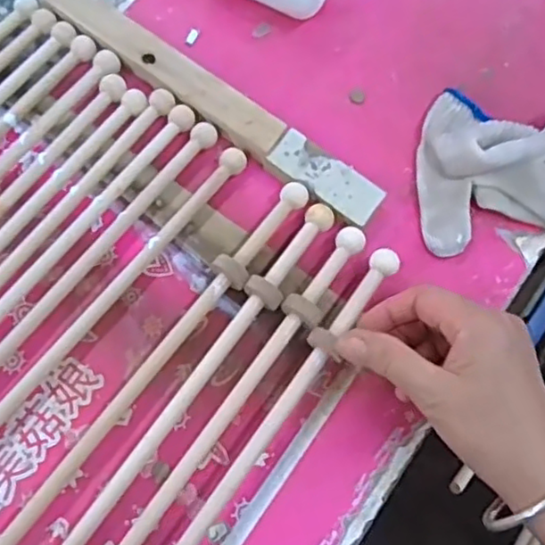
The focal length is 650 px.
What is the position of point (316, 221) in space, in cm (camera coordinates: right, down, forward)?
(2.8, -3.4, 43.1)

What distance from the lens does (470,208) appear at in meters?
0.456

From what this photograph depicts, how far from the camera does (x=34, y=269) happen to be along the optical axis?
1.376ft

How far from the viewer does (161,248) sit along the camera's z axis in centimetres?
42.9

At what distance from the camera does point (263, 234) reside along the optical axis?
16.88 inches

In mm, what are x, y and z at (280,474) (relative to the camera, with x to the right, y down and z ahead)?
(4, 124, 403)

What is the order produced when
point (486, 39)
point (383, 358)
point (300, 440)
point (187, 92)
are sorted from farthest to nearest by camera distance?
point (486, 39)
point (187, 92)
point (300, 440)
point (383, 358)

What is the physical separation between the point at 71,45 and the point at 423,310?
31.1cm

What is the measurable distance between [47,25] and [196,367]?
0.276 metres

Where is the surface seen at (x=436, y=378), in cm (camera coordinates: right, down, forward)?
(8.8, 5.7, 36.1)

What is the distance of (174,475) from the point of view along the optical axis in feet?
1.279

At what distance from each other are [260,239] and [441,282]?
124mm

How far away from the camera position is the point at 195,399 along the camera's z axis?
16.05 inches

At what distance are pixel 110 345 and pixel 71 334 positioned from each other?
26mm

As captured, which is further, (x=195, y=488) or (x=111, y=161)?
(x=111, y=161)

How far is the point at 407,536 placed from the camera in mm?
882

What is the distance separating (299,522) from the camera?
0.396m

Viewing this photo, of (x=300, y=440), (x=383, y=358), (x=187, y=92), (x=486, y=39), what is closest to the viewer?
(x=383, y=358)

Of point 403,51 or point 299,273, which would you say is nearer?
point 299,273

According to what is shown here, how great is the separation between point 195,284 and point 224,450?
0.356 feet

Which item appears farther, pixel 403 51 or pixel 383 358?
pixel 403 51

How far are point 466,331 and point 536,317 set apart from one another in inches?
15.53

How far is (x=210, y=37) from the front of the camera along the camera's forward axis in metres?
0.486
